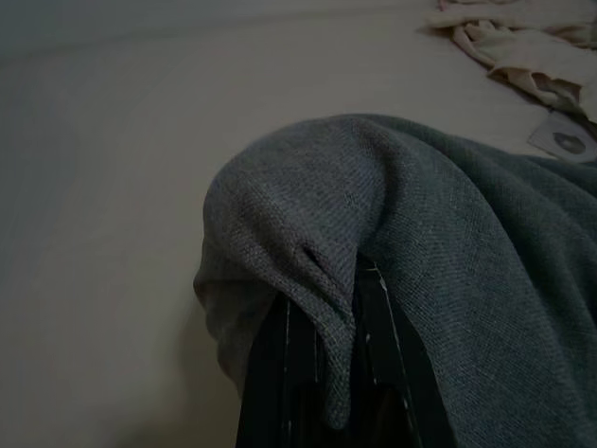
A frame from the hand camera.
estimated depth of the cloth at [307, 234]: 8.1 cm
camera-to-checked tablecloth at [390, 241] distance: No checked tablecloth in this image
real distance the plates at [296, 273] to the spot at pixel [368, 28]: Not found
